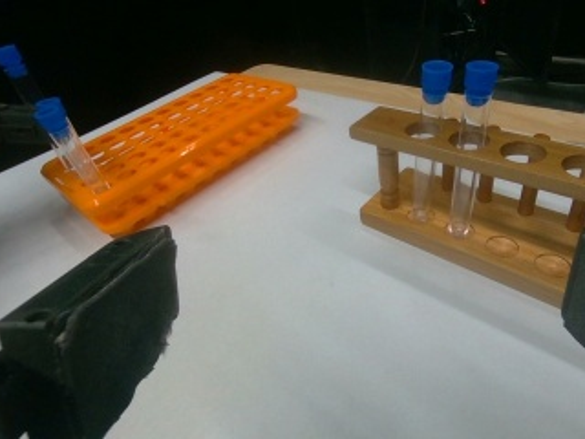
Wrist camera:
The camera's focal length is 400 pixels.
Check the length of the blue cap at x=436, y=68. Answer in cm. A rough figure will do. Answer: That's around 2 cm.
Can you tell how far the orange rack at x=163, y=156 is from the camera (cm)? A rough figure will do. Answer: Approximately 36 cm.
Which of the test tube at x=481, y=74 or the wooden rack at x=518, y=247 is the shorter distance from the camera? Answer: The test tube, by the look of it.
